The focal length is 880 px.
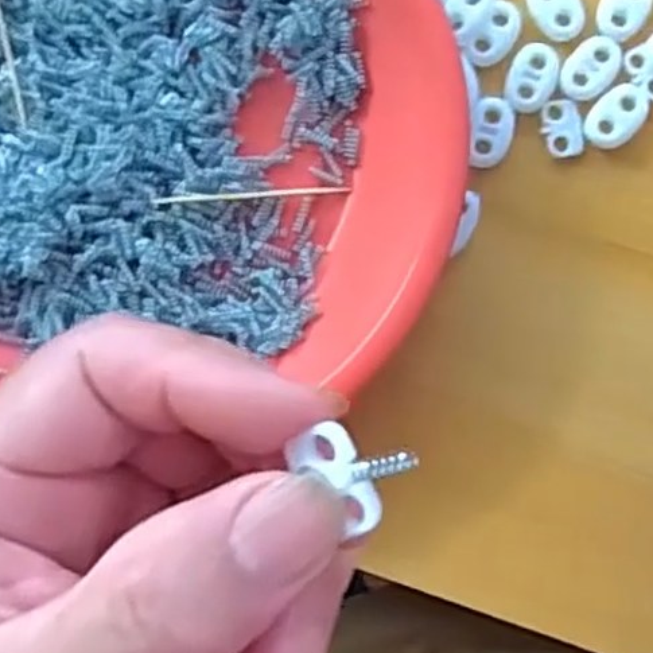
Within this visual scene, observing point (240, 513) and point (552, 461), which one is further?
point (552, 461)

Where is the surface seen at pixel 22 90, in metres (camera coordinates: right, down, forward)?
(-0.094, -0.073, 0.276)

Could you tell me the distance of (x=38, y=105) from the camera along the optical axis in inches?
10.90

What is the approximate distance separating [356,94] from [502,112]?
47 millimetres

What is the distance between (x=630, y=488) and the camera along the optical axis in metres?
0.280

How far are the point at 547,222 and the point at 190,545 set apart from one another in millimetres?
173

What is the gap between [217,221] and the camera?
10.89 inches

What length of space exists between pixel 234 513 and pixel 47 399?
0.036 metres

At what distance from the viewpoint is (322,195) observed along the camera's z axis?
27.8 centimetres

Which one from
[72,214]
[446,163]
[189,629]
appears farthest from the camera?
[72,214]

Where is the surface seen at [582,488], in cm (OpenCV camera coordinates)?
(8.2, 5.2, 28.3)

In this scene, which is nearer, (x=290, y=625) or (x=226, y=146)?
(x=290, y=625)

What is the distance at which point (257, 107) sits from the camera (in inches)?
10.85

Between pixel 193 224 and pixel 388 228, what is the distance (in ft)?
0.200

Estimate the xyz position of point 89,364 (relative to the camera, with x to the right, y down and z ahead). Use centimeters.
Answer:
(-3.8, 0.6, 14.8)

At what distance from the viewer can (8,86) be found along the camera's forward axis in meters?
0.280

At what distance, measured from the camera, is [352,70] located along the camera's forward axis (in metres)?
0.270

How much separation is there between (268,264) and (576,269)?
0.319ft

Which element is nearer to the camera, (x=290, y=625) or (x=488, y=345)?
(x=290, y=625)

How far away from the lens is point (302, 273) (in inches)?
10.92

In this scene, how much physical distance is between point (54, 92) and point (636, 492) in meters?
0.222

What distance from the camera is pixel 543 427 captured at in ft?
0.920

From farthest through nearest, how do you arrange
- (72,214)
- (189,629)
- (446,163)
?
(72,214) → (446,163) → (189,629)
